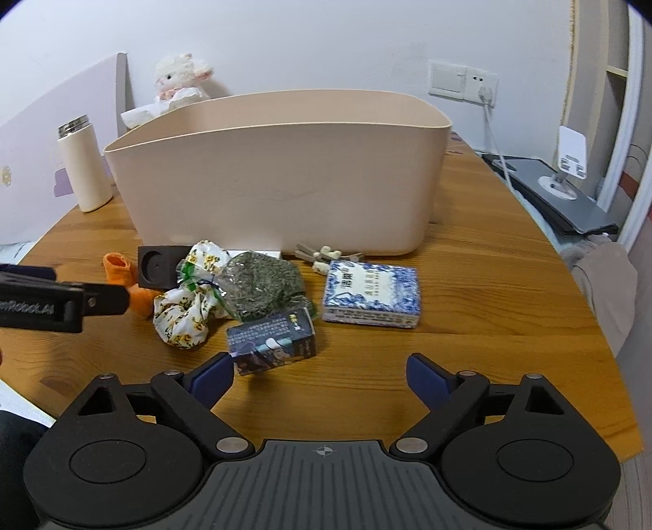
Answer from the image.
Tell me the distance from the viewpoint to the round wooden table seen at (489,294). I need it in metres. 0.220 m
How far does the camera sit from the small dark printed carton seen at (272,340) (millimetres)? 168 mm
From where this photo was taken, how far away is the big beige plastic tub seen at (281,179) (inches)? 7.7 in
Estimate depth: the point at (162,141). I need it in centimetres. 17.4 cm
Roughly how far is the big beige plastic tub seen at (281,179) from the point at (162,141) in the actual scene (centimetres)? 9.1 cm
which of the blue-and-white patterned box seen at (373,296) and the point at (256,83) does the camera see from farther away The point at (256,83)
